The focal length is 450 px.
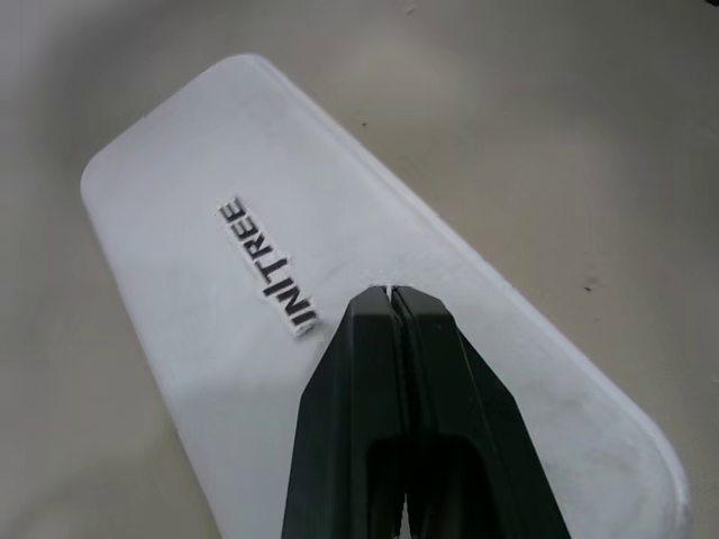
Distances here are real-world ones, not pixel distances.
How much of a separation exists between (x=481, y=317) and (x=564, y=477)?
0.111ft

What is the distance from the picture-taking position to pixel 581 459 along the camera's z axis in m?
0.080

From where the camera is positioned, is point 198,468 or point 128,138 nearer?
point 198,468

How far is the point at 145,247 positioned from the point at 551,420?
0.120 meters

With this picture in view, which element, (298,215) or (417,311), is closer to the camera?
(417,311)

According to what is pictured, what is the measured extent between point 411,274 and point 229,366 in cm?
5.0

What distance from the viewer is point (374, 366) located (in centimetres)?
6.5

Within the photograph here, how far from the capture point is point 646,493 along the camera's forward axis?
76 millimetres

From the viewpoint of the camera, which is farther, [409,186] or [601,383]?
[409,186]

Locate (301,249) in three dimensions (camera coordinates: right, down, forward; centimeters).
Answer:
(-1.5, -0.6, 11.4)

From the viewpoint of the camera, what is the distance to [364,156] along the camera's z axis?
0.129 metres

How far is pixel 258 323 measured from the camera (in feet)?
0.357

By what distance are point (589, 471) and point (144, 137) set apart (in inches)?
6.30

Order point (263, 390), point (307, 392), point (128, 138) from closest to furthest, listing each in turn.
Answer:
point (307, 392)
point (263, 390)
point (128, 138)

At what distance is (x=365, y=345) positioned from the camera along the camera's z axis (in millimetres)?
69

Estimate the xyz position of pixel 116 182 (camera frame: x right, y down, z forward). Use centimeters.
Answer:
(-8.3, -3.0, 15.0)

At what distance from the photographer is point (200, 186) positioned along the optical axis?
13.2 cm

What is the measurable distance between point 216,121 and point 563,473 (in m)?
0.135

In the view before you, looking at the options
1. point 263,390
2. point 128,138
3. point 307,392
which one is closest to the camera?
point 307,392

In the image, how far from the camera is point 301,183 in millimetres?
122

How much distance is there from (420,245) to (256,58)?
0.101m

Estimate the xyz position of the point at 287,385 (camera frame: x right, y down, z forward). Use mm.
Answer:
(-17, 26, 102)

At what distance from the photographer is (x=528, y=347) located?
9.1 cm
